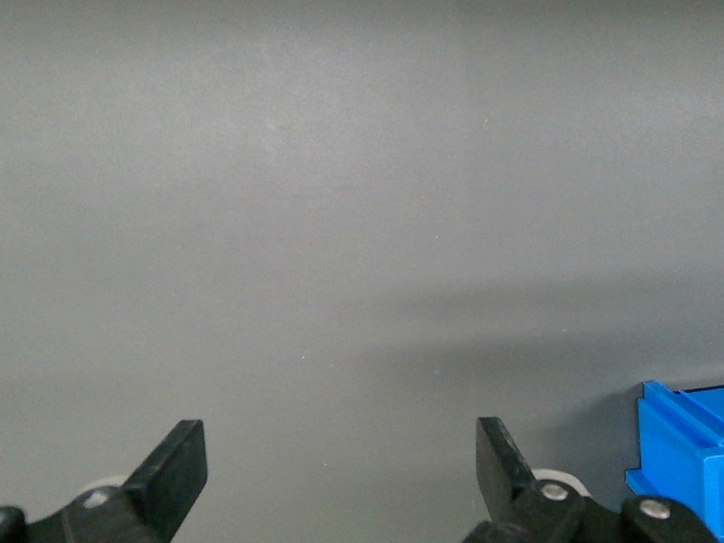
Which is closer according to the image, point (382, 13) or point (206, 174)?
point (382, 13)

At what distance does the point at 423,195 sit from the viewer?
510mm

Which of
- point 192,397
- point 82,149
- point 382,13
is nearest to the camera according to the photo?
point 382,13

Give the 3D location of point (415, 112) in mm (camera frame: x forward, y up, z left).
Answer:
(496, 170, -57)

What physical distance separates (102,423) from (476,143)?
0.551 m

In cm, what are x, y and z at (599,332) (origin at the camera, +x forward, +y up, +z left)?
(52.9, -7.1, -27.6)

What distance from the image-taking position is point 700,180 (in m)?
0.498

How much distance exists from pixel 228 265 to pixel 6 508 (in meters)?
0.437

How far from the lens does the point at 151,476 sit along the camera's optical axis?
117 millimetres

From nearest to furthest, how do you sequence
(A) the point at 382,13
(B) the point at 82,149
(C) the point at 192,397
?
1. (A) the point at 382,13
2. (B) the point at 82,149
3. (C) the point at 192,397

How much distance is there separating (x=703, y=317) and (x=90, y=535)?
0.620 m

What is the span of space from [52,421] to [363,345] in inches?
15.51

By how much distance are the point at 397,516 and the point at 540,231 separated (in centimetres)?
38.9

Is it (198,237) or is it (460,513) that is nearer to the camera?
(198,237)

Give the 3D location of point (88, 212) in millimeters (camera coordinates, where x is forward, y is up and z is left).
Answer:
(525, 66, 308)

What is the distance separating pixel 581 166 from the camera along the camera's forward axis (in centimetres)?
49.9

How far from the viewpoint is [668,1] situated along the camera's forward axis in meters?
0.469

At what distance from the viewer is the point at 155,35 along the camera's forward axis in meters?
0.491

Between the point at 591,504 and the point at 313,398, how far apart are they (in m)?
0.472

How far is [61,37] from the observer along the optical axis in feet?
1.621

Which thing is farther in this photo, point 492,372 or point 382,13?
point 492,372

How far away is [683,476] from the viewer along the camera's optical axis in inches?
17.95

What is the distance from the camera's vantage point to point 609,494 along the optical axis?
1.851 feet
